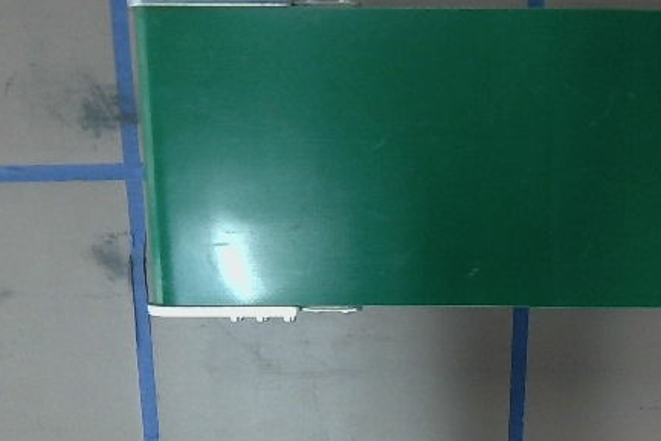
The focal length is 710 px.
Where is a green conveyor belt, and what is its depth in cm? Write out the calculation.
Location: (506, 159)
Edges: (500, 304), (503, 11)
Span in the image = √((503 − 500)² + (304 − 11)²) = 293 px
Physical span ≈ 14.7 cm
Distance = focal length × physical span / span in the image = 710 × 14.7 / 293 = 35.6 cm
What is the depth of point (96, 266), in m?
0.444
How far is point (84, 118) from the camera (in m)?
0.425
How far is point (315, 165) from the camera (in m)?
0.365
